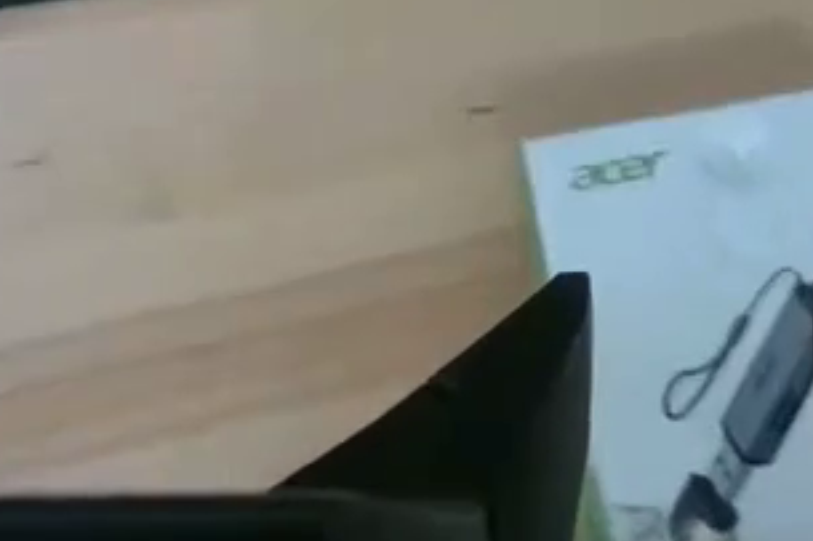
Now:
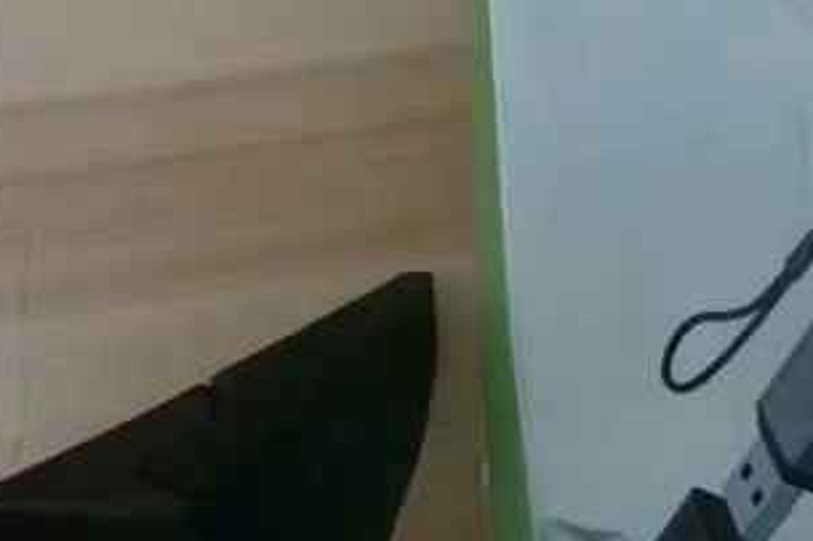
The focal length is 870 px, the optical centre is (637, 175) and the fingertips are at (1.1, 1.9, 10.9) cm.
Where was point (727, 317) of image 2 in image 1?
[696, 372]
